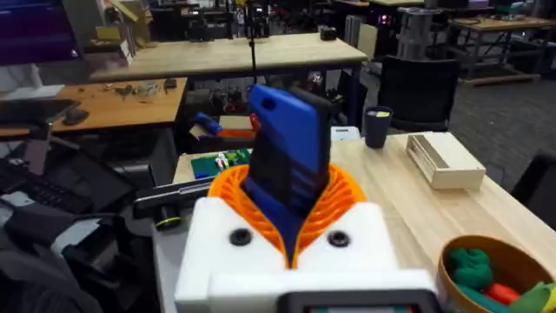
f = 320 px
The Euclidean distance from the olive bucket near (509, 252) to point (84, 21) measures 145.8 in.
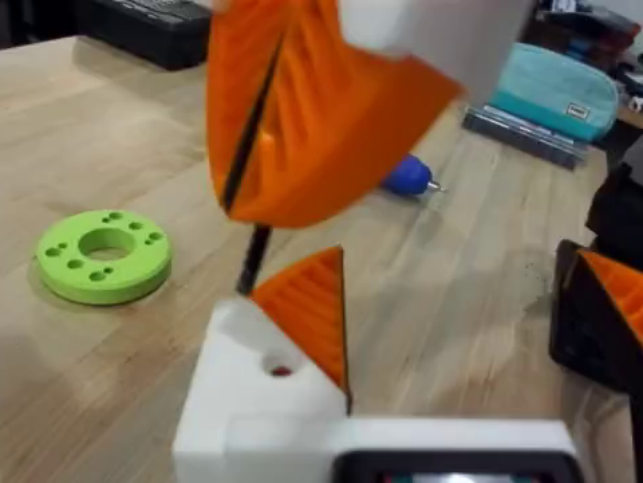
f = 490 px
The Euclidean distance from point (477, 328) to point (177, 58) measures 20.9 in.
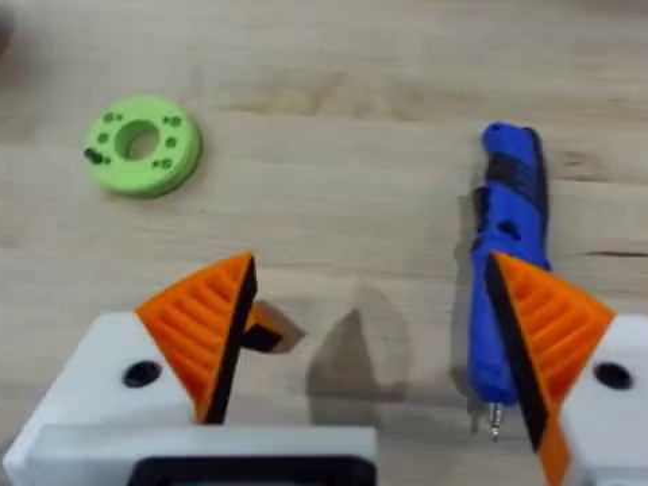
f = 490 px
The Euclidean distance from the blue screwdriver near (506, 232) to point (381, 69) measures 7.5 in.
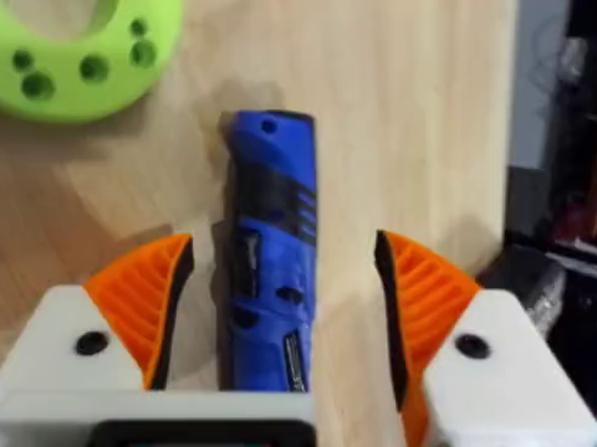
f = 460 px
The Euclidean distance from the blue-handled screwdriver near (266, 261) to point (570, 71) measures 51.3 in.
